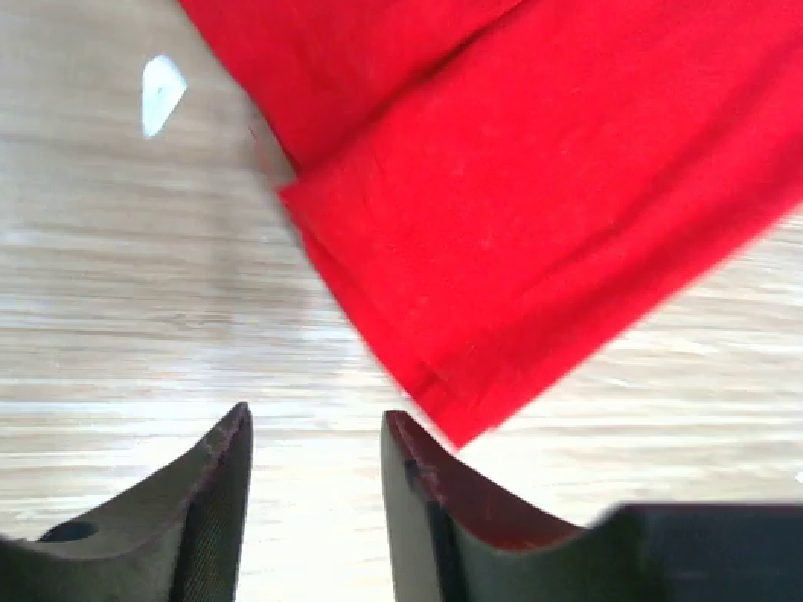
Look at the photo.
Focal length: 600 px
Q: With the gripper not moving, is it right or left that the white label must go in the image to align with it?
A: right
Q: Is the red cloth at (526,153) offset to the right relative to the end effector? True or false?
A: True
